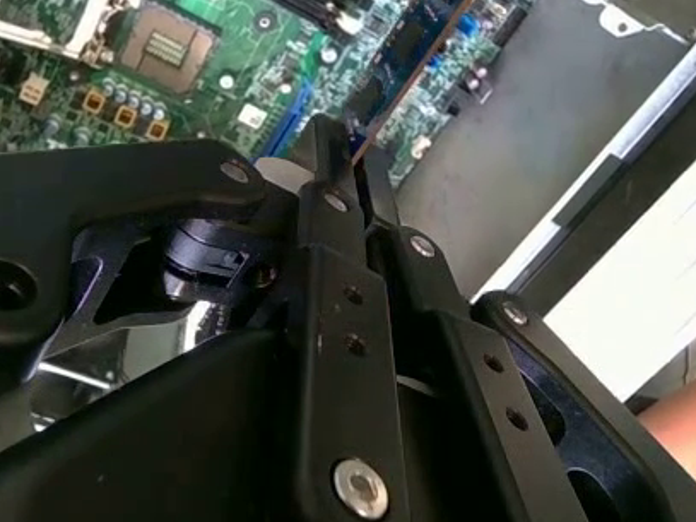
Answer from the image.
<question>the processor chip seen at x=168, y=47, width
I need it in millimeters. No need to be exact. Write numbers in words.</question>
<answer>forty millimetres</answer>
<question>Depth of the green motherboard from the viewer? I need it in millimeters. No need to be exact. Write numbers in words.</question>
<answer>three hundred sixty-one millimetres</answer>
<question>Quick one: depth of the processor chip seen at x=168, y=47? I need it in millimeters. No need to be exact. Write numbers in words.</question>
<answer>three hundred fifty-five millimetres</answer>
